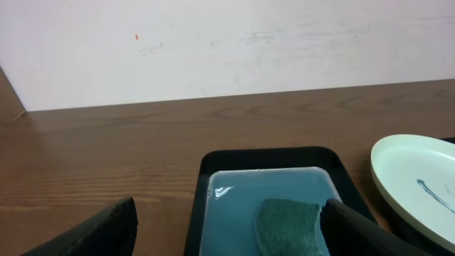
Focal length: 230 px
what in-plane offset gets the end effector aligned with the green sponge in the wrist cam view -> 6.4 centimetres to the right, then 12.2 centimetres down
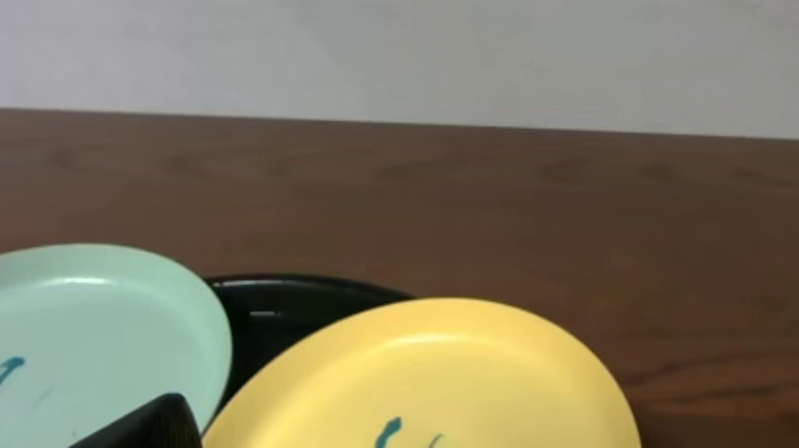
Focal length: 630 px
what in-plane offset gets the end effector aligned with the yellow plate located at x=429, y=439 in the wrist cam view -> 2.8 centimetres to the left, then 13.8 centimetres down
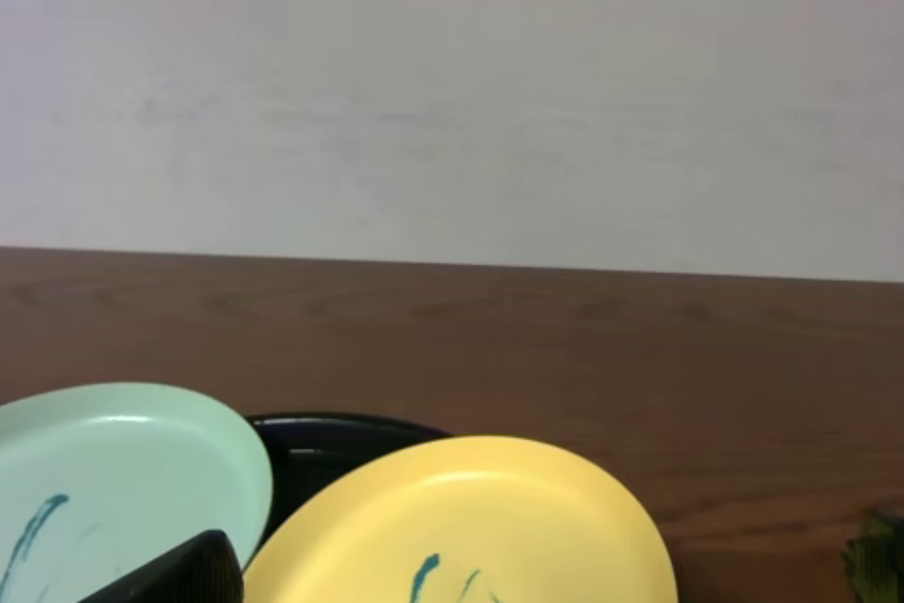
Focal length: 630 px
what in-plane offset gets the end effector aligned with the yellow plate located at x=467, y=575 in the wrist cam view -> 2.8 centimetres to the left, then 13.8 centimetres down
